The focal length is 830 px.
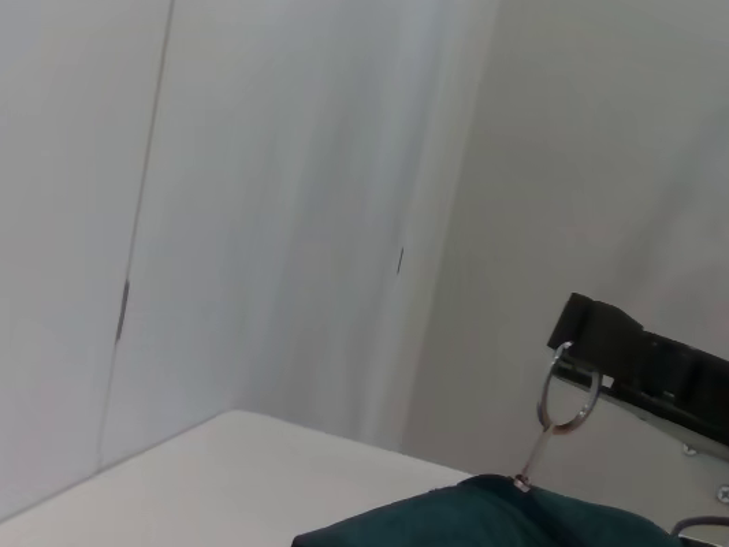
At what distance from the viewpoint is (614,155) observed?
1529 mm

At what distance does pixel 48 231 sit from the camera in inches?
19.26

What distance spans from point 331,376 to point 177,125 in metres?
0.580

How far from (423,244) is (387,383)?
0.252 metres

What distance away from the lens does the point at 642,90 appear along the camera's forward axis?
1.505m

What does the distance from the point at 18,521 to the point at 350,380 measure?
711mm

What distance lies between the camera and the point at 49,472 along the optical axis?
0.555 meters

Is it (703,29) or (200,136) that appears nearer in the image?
(200,136)

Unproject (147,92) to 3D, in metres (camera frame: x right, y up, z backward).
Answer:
(-0.141, 0.118, -0.548)

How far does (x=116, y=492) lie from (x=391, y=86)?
2.054 ft

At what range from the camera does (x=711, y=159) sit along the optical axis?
1494 mm

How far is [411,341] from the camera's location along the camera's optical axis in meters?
1.552

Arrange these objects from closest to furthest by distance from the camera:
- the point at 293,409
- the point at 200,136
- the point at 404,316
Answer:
the point at 200,136, the point at 293,409, the point at 404,316

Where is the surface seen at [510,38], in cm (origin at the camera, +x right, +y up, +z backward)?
(27.0, 43.4, -154.6)

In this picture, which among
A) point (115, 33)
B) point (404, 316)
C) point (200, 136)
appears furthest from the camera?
point (404, 316)

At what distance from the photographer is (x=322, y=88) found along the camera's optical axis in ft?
2.712

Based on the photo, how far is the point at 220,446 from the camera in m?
0.723

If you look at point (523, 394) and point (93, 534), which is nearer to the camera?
point (93, 534)

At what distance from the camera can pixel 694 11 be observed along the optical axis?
57.93 inches

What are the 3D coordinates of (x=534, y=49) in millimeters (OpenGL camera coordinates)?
(312, 412, -1540)

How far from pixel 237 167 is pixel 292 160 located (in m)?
0.112

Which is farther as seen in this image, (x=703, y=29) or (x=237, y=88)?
(x=703, y=29)

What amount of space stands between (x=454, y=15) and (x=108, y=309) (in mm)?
851
